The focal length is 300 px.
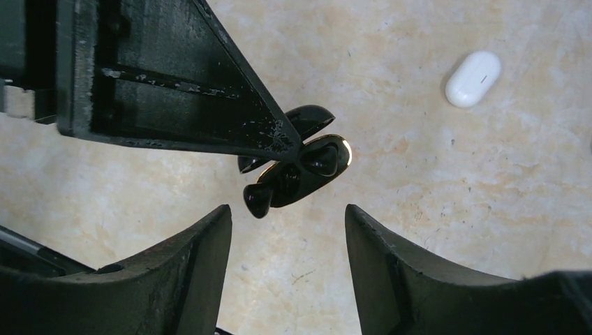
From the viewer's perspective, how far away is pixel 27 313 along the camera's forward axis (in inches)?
1.51

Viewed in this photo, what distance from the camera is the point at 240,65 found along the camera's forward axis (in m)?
0.115

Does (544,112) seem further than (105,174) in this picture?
No

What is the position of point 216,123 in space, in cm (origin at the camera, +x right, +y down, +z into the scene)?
(-3.2, -1.9, 12.1)

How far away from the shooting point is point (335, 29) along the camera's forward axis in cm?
36.2

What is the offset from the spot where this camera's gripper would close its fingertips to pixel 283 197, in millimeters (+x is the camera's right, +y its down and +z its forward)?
(-3, -6, 5)

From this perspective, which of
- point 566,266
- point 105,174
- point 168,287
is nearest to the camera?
point 168,287

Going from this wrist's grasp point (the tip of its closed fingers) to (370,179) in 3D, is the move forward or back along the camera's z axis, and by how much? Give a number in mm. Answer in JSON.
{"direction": "forward", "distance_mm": 199}

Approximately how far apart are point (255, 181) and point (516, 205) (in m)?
0.296

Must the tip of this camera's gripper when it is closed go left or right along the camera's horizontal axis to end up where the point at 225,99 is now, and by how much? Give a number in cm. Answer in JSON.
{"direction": "left", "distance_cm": 2.4}

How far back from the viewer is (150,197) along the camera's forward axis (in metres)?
0.374

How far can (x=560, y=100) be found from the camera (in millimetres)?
332

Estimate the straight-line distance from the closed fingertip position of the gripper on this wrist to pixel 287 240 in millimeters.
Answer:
214

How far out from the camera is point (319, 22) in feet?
1.196

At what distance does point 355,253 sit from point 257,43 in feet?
1.049

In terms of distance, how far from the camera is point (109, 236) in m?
0.376

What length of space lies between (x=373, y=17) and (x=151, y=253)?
0.367m

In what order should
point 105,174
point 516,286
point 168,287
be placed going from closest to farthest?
point 516,286 → point 168,287 → point 105,174

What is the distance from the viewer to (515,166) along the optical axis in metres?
0.333

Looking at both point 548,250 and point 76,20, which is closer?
point 76,20

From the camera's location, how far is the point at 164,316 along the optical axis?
0.070 m

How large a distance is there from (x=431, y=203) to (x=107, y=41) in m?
0.333

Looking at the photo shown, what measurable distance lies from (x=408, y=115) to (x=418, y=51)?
76 mm

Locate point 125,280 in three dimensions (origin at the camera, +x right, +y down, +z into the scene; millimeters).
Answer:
(-34, 22, 59)

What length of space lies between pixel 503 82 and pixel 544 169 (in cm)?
10.7

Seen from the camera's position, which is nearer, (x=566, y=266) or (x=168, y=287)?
(x=168, y=287)

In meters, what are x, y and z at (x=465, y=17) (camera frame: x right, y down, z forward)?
(0.197, -0.178, 0.348)
